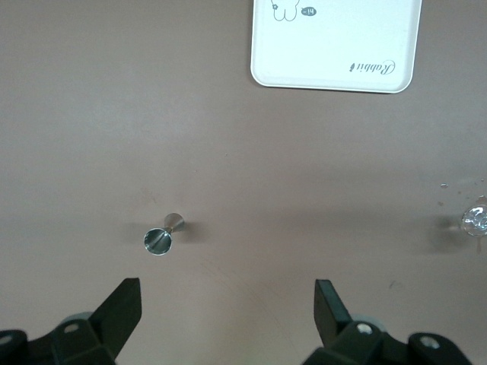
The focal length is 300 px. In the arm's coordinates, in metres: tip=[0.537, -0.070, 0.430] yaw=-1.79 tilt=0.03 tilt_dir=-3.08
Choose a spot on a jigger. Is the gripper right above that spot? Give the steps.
Jigger: pixel (157, 239)
Going straight down, the gripper lands at: (239, 192)
Error right in the picture: about -0.140 m
Error up in the picture: about -0.067 m
Picture right, in the arm's axes = (cos(yaw), sin(yaw)) = (cos(-1.79), sin(-1.79)) = (-0.217, -0.976)
Picture up, in the arm's axes = (-sin(yaw), cos(yaw)) = (0.976, -0.217)
Move = error right * picture right + error up * picture up = -0.140 * (-0.217, -0.976) + (-0.067) * (0.976, -0.217) = (-0.035, 0.151) m
Goal = tip + move = (0.537, -0.070) + (-0.035, 0.151) = (0.502, 0.081) m
Distance to move = sqrt((-0.035)^2 + 0.151^2) = 0.155 m
Lined up (within 0.02 m)? 0.155 >= 0.02, so no
